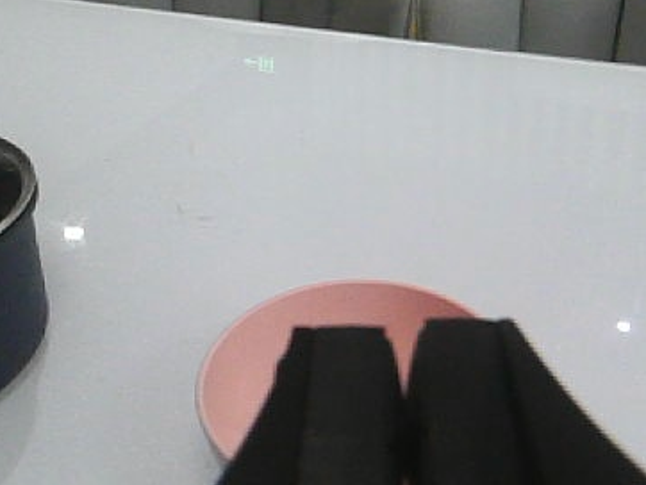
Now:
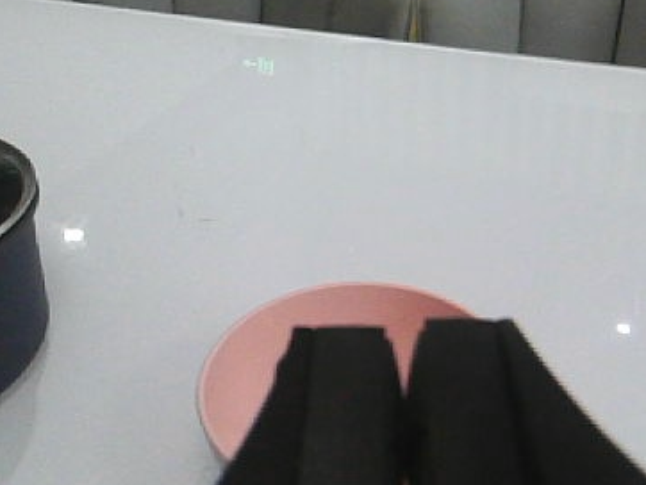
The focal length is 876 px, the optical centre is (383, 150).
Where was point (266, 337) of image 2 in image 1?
[266, 336]
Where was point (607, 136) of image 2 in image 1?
[607, 134]
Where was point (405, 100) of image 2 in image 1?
[405, 98]
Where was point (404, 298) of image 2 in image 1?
[404, 297]
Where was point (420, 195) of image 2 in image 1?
[420, 193]
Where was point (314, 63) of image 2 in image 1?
[314, 61]
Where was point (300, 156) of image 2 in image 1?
[300, 153]
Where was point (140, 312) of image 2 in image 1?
[139, 311]
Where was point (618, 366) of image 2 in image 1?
[618, 364]
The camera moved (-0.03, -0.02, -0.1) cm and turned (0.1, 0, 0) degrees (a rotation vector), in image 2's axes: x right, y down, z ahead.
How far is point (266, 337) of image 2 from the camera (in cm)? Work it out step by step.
Match in image 1: (266, 336)
Lens distortion: small
With the camera's turn undone = (266, 336) rotated by (-0.1, 0, 0) degrees = (266, 338)
Shift in y = 338 - 337 = 1 px, too small to triangulate
Depth: about 41.1 cm
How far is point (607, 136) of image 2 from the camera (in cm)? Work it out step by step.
Match in image 1: (607, 134)
Lens distortion: small
With the camera's turn undone = (607, 134) rotated by (-0.1, 0, 0) degrees = (607, 136)
Shift in x = 607 - 607 = 0 px, too small to triangulate
Depth: about 73.4 cm
